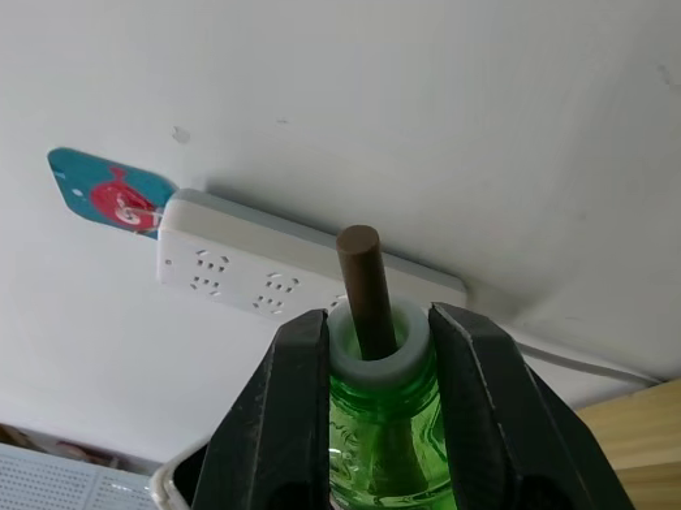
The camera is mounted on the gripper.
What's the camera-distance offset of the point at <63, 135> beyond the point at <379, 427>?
approximately 18.0 cm
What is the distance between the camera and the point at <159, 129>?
approximately 25.7 cm
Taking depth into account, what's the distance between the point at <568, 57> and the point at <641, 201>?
approximately 8.7 cm
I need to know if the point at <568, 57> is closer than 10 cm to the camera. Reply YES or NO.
NO
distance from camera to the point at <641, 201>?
approximately 23.0 cm
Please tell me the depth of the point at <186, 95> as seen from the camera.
approximately 23.3 cm
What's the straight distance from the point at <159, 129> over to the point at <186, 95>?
approximately 3.3 cm
